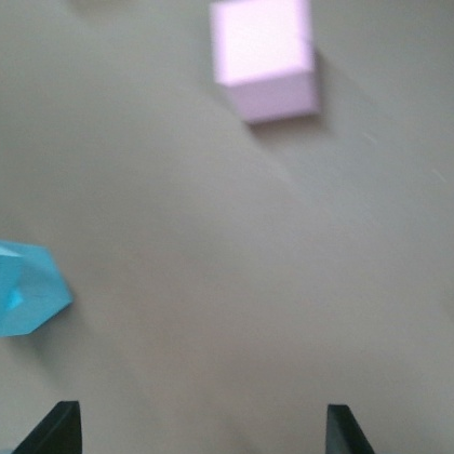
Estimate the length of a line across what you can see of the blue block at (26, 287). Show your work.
Actual span ≈ 8.0 cm
Edge pixels: (17, 334), (35, 245)
Span in pixels = √((35 − 17)² + (334 − 245)²) = 91 px
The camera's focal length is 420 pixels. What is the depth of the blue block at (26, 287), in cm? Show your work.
Depth = focal length × actual span ÷ span in pixels = 420 × 8.0 ÷ 91 = 36.9 cm
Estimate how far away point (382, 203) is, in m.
0.31
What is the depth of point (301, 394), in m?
0.32
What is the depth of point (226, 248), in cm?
34.4
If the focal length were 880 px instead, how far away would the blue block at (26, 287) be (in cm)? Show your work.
Depth = focal length × actual span ÷ span in pixels = 880 × 8.0 ÷ 91 = 77.4 cm
